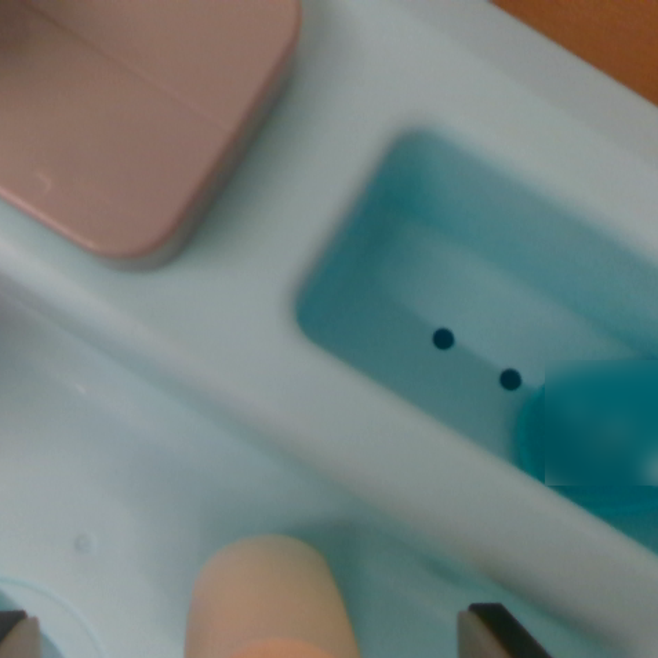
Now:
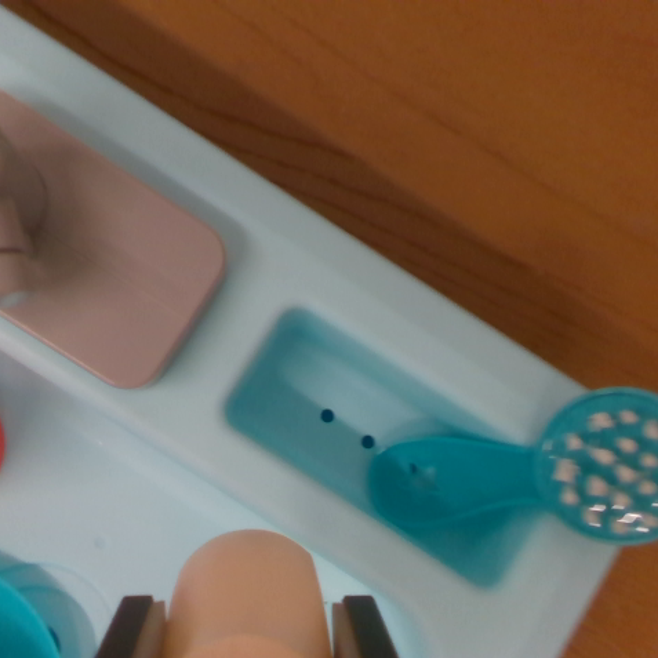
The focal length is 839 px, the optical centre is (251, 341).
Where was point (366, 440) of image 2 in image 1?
[507, 377]
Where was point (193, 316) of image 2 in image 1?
[244, 122]
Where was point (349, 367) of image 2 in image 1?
[482, 258]
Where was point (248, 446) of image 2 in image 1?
[341, 372]
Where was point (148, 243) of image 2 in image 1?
out of view
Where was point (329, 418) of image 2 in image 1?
[445, 343]
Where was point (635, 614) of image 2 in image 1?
out of view
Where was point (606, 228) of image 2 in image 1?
out of view
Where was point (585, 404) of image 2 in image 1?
out of view
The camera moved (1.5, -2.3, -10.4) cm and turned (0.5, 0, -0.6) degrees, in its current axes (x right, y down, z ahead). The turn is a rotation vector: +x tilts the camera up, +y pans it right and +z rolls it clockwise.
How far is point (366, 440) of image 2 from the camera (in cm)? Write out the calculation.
Match in image 1: (507, 377)
Lens distortion: small
Without the rotation = (507, 377) rotated by (-0.5, 0, 0.6) degrees = (507, 387)
Shift in x = 507 - 366 = 141 px
Pixels from centre = 507 - 251 = 256 px
Depth = (focal length * move right - pixels from centre * move ahead) / shift = (839 * 1.5 - 256 * (-10.4)) / 141 = (1258.5 - (-2662.4)) / 141 = 3920.9 / 141 = 27.8 cm
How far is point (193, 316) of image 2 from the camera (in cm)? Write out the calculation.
Match in image 1: (244, 122)
Lens distortion: small
Without the rotation = (244, 122) rotated by (-0.5, 0, 0.6) degrees = (246, 130)
Shift in y = 130 - 316 = -186 px
Pixels from centre = 130 - 341 = -211 px
Depth = (focal length * move down - pixels from centre * move ahead) / shift = (839 * (-2.3) - (-211) * (-10.4)) / (-186) = (-1929.7 - 2194.4) / (-186) = -4124.1 / (-186) = 22.2 cm
